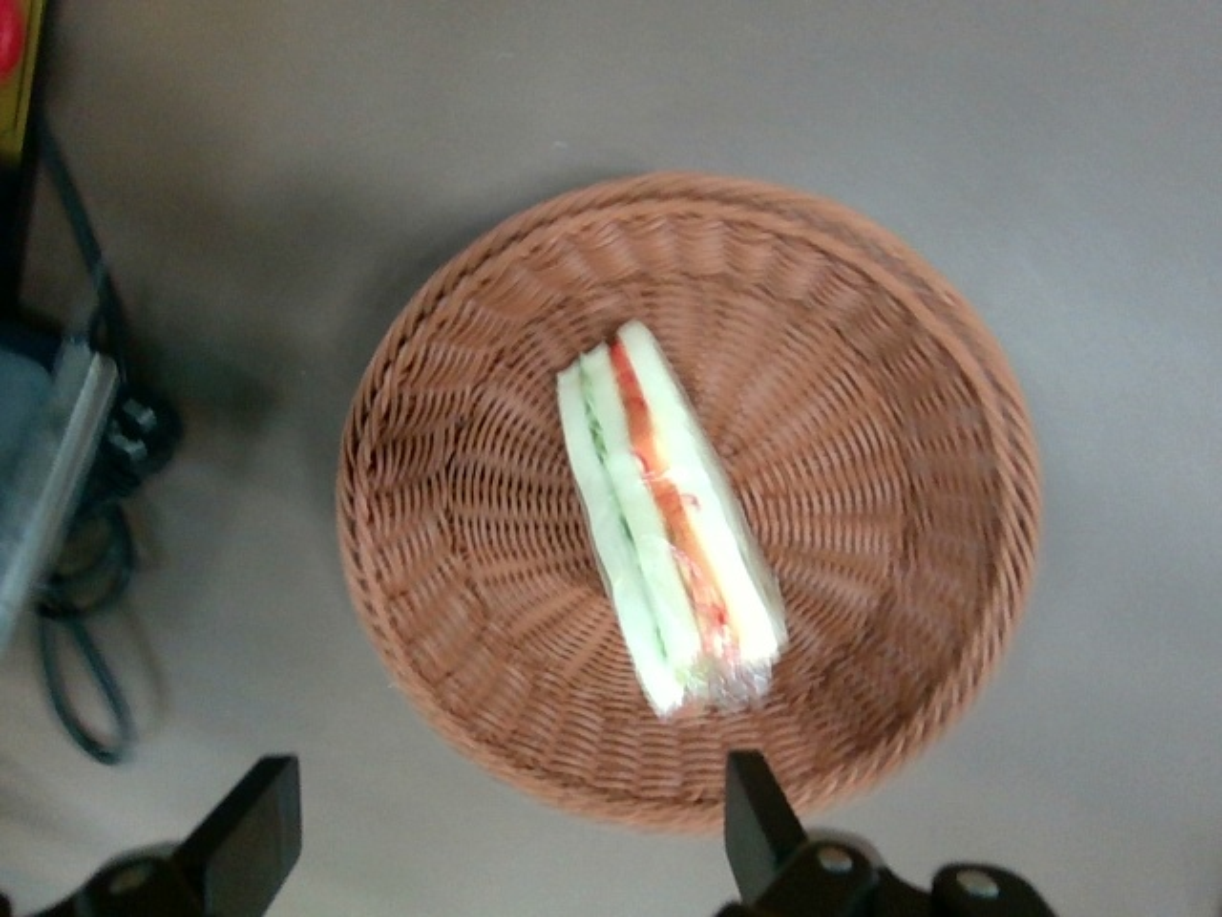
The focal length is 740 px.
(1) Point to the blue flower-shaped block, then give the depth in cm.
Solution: no blue flower-shaped block in this image
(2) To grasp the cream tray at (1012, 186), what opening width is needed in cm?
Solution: cream tray not found
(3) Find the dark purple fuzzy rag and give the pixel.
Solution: not in this picture
